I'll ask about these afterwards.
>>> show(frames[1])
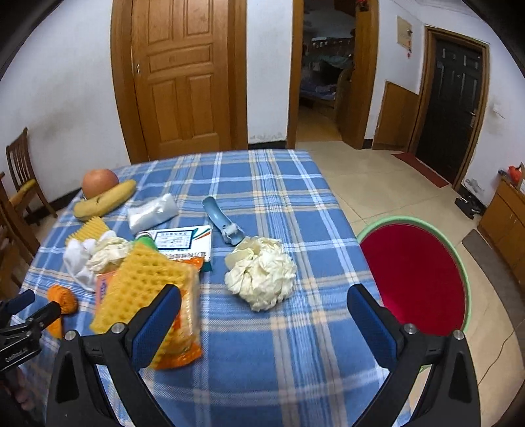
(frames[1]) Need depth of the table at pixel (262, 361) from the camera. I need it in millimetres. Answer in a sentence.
The table at pixel (262, 361) sits about 137 mm away.
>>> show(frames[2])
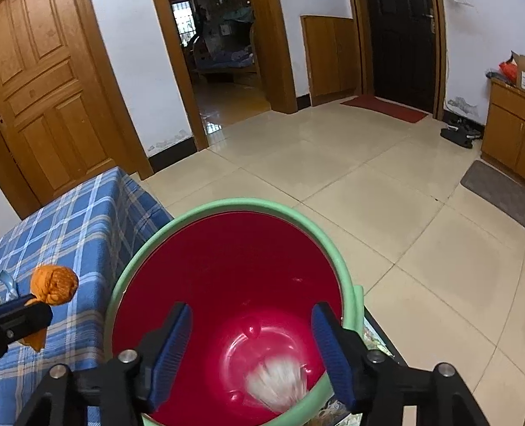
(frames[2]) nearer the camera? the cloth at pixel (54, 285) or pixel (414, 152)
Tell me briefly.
Should be the cloth at pixel (54, 285).
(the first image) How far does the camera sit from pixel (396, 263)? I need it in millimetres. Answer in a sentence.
That's 337 mm.
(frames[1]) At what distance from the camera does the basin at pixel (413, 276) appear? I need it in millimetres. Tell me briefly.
322 mm from the camera.
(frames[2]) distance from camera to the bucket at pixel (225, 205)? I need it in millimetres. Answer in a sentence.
The depth is 277 mm.
